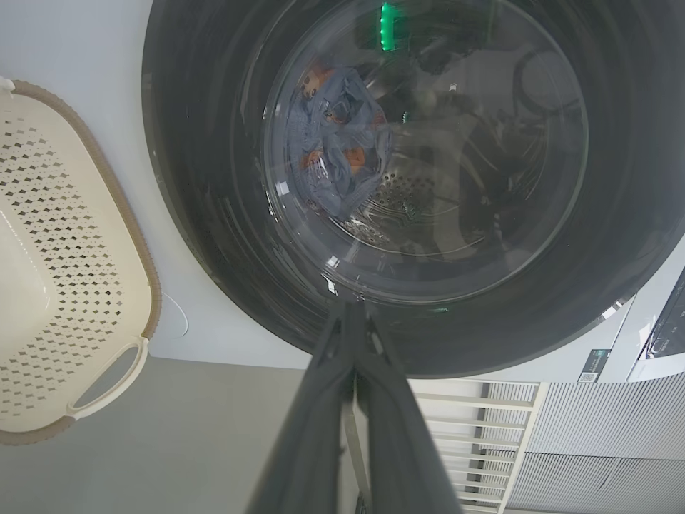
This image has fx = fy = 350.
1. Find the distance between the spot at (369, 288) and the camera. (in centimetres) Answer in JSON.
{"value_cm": 38.9}
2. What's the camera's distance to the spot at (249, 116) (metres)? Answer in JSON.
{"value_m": 0.303}
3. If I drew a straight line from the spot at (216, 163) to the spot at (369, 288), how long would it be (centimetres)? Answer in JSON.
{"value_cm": 20.0}
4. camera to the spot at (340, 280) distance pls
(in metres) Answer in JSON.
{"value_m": 0.391}
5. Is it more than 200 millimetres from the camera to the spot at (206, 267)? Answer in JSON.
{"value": true}
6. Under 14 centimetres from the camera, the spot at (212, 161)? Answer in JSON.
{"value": false}
